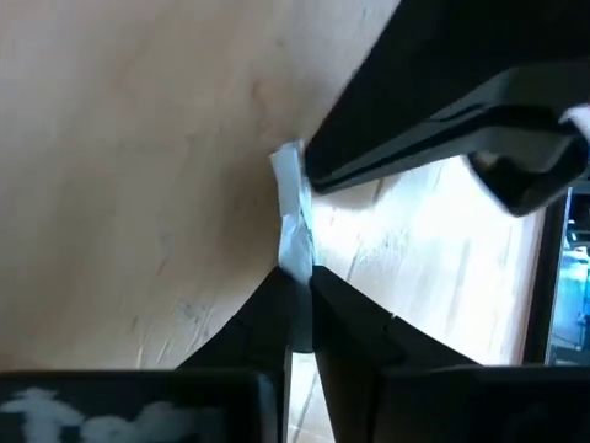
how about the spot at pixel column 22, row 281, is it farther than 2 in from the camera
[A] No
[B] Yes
[B] Yes
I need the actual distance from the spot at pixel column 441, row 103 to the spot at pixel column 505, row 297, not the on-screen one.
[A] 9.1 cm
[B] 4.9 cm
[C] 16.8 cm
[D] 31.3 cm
[D] 31.3 cm
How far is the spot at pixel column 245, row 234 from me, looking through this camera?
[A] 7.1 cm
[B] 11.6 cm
[B] 11.6 cm
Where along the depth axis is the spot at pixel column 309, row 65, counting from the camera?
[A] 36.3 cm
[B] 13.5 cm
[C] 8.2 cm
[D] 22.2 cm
[B] 13.5 cm
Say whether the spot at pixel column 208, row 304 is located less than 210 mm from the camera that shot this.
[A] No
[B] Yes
[B] Yes
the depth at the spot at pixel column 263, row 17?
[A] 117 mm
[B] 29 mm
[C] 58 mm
[A] 117 mm
